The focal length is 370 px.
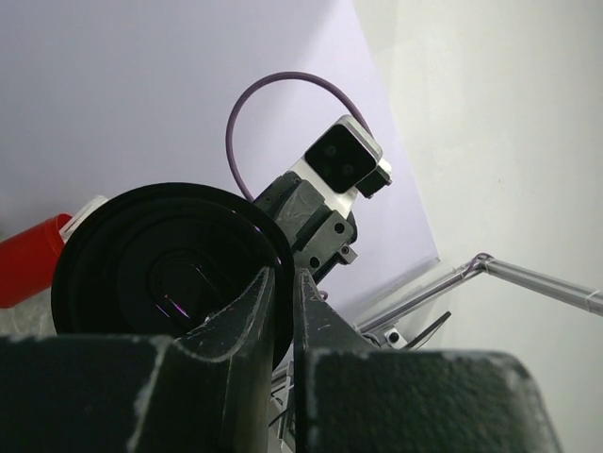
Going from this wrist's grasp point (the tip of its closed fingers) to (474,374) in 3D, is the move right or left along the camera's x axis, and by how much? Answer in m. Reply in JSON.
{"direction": "right", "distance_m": 0.021}

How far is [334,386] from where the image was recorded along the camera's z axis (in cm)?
3.1

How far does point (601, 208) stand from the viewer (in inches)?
44.41

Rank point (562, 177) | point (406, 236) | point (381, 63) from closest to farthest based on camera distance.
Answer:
point (381, 63) < point (406, 236) < point (562, 177)

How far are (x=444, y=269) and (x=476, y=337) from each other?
245 mm

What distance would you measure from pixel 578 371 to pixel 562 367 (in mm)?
73

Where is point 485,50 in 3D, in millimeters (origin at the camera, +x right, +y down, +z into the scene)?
(486, -467, 956)

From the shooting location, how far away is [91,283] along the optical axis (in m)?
0.144

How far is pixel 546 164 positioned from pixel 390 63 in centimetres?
55.8

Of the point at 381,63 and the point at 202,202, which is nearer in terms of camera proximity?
the point at 202,202

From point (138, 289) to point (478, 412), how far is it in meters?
0.148

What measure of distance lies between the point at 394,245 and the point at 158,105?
25.66 inches

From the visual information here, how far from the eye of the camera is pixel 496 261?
0.889m

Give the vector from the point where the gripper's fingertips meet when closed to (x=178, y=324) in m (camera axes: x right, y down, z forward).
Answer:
(-0.045, 0.022, 0.004)

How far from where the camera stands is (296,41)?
801 millimetres

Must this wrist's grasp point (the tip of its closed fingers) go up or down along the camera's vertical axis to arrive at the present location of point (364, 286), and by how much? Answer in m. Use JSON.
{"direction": "down", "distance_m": 0.133}

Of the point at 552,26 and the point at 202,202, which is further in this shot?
the point at 552,26

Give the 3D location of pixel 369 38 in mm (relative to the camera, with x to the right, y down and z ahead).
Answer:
(168, -460, 885)

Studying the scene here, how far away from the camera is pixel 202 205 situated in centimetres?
14.3

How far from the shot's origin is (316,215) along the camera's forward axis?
240 mm

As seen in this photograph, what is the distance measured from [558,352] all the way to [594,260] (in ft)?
1.028

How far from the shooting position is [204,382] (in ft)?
0.140

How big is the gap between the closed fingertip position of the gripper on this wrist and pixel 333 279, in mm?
809

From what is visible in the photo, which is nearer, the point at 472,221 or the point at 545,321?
the point at 472,221

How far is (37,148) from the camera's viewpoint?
73.8 centimetres

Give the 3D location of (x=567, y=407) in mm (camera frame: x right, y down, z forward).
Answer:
(892, 594, 1217)

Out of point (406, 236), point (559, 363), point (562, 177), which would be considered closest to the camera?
point (406, 236)
